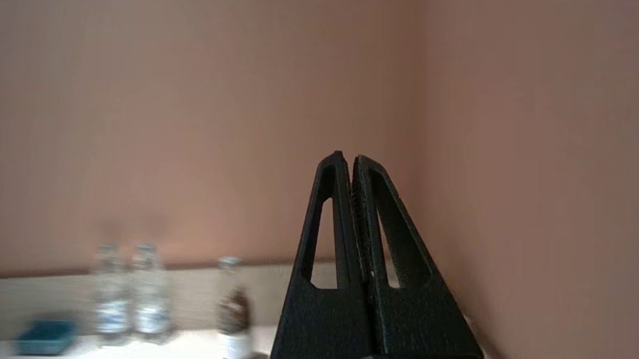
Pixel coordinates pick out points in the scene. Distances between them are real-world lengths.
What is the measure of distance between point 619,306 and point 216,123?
744mm

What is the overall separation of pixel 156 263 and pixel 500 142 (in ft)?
2.338

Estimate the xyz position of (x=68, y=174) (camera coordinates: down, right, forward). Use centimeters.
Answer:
(-1.1, -55.6, 86.7)

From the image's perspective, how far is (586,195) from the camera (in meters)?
0.379

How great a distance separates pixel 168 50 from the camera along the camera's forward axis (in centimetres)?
82.3

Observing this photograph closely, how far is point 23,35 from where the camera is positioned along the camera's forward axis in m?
0.814

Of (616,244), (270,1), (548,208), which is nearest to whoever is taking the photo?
(616,244)

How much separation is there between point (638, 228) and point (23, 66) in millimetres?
1057

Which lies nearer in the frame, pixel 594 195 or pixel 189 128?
pixel 594 195

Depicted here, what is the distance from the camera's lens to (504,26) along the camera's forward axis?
511 mm

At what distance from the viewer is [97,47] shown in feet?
2.690

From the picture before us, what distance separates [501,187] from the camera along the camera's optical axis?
530mm

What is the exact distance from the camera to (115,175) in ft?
2.853

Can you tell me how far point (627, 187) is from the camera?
0.332 m

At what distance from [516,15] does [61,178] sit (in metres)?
0.924

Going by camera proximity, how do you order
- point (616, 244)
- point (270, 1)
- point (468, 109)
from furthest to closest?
point (270, 1)
point (468, 109)
point (616, 244)

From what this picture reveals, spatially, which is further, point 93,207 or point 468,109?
point 93,207

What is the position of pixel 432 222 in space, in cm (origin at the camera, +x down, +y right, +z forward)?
(8.9, 23.4, 81.0)

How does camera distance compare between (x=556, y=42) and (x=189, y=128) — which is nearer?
(x=556, y=42)

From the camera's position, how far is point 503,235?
0.529m

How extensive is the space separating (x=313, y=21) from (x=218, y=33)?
0.199 meters

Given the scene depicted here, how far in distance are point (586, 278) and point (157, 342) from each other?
2.692 feet

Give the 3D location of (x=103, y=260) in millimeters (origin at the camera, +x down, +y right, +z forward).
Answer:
(172, -460, 833)
